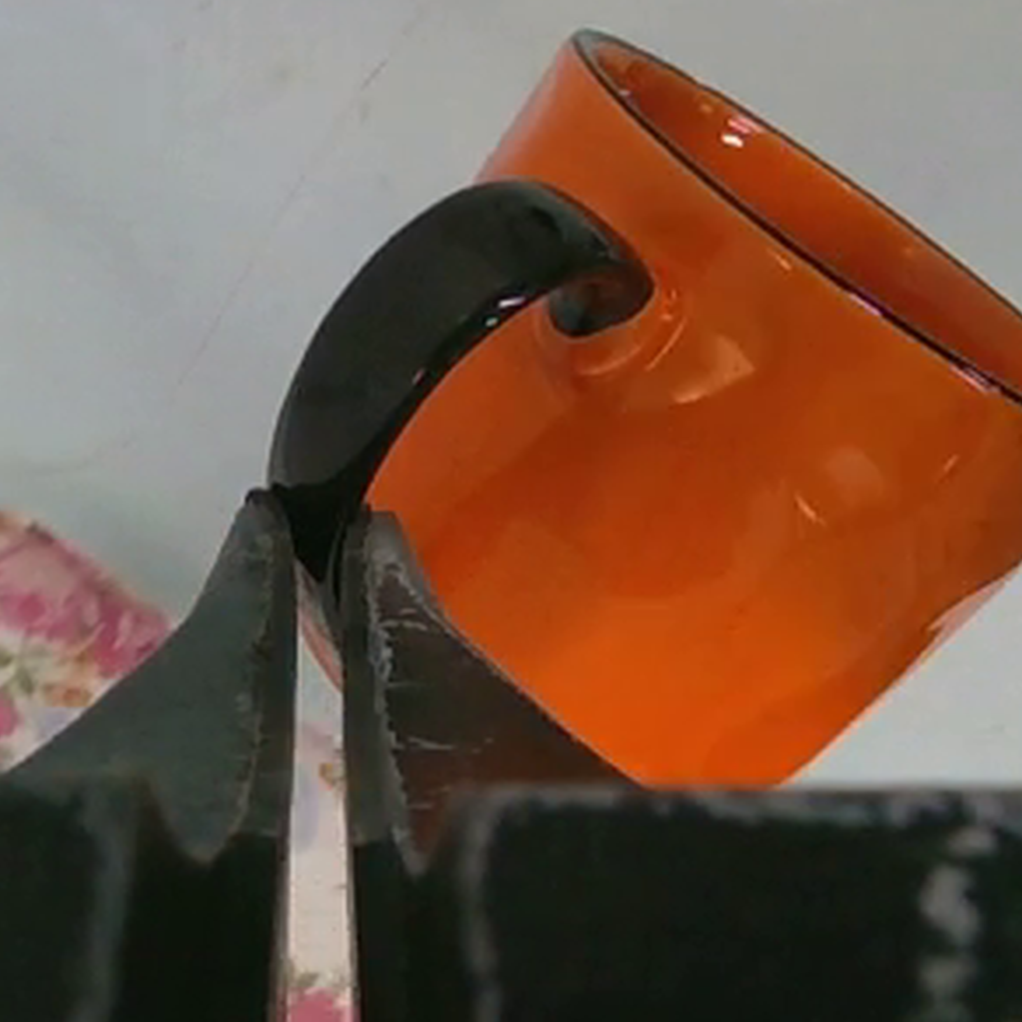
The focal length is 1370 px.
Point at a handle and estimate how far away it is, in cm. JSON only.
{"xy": [498, 246], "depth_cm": 13.9}
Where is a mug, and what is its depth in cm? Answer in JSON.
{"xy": [701, 491], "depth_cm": 15.1}
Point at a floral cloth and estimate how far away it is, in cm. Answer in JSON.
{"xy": [8, 631], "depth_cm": 37.0}
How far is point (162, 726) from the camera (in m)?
0.089
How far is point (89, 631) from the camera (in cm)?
36.8
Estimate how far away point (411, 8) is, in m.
0.352
